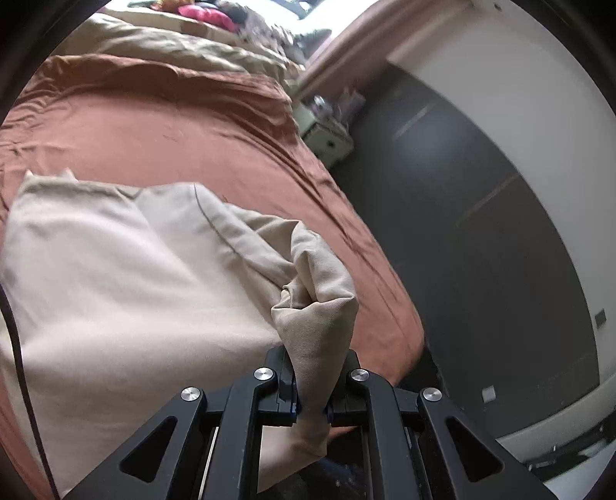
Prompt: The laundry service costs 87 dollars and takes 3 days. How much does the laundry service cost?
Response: 87 dollars

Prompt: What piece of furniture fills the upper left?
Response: Bed

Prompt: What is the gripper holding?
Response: Cloth

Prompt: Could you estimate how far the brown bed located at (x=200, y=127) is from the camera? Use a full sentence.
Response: The brown bed located at (x=200, y=127) sits 48.0 centimetres from the camera.

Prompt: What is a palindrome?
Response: A palindrome is a word or phrase that reads the same forwards and backwards.

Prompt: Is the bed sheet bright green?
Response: No, the bed sheet is reddish-brown.

